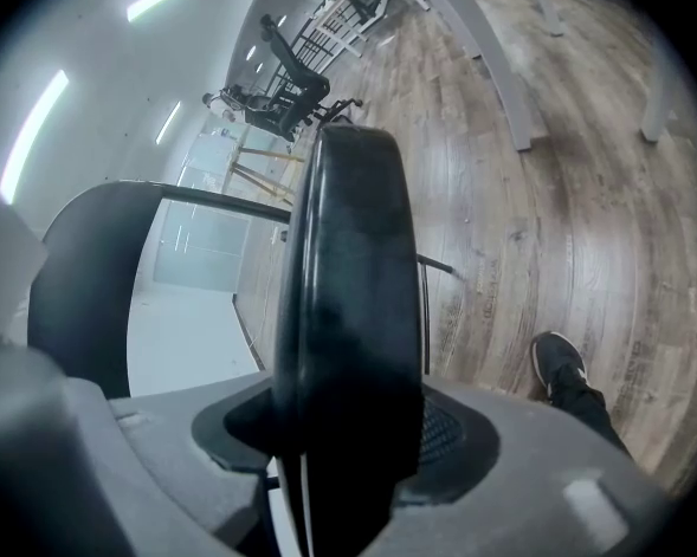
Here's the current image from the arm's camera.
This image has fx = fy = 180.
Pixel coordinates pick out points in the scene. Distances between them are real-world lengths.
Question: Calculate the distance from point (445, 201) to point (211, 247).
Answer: Roughly 5174 millimeters

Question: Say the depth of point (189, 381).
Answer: Roughly 1124 millimeters

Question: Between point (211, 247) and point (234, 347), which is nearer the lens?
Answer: Point (234, 347)

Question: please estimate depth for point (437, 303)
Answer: Roughly 578 millimeters

